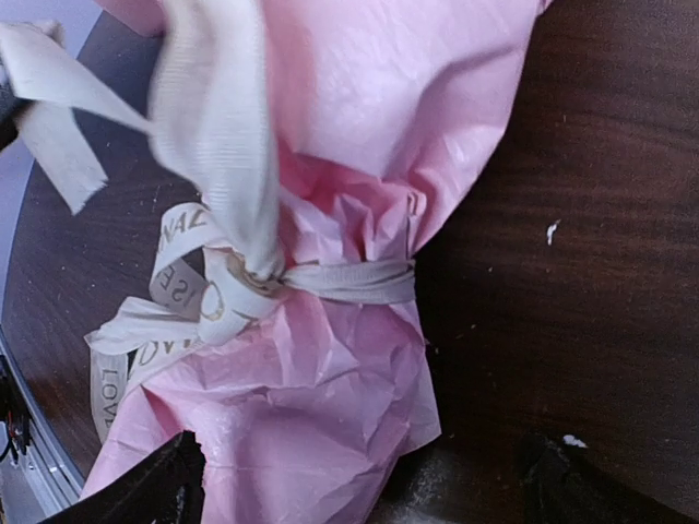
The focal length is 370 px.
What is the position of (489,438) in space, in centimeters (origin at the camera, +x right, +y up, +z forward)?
(4.4, -5.8, 10.6)

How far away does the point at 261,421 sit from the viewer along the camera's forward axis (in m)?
0.088

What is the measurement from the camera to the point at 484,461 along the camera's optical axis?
0.343ft

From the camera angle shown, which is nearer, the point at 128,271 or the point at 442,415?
the point at 442,415

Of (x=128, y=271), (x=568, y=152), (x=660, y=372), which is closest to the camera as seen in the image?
(x=660, y=372)

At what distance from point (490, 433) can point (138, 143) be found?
289 millimetres

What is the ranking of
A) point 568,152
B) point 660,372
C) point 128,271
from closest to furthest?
point 660,372 → point 568,152 → point 128,271

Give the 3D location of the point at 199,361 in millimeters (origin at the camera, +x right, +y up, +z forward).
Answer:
(-46, -30, 99)

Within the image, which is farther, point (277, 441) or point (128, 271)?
point (128, 271)

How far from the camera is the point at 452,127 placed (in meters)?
0.092

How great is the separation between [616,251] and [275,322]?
0.348 ft

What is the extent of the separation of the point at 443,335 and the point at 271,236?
6.6cm

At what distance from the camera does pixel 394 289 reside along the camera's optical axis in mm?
100

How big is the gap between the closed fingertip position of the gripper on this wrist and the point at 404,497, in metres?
0.040

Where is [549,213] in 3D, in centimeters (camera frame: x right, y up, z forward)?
(6.4, 1.5, 11.0)

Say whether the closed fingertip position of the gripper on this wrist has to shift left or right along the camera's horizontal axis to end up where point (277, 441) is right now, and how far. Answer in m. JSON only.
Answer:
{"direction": "left", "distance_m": 0.022}

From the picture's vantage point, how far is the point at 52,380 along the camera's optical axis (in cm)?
26.1

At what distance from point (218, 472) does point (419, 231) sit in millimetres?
88

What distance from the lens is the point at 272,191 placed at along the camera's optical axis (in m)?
0.086

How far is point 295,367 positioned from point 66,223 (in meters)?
0.346

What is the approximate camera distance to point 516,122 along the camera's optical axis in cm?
12.0

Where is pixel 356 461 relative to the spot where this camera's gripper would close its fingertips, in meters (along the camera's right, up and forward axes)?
(-0.001, 0.003, -0.007)

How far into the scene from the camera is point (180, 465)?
79 millimetres

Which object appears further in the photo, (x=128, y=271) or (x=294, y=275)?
(x=128, y=271)

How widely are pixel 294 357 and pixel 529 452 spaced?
0.071m

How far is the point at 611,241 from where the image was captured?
0.325ft

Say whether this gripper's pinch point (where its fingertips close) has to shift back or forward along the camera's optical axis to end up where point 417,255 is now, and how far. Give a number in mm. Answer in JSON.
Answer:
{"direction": "forward", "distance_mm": 37}
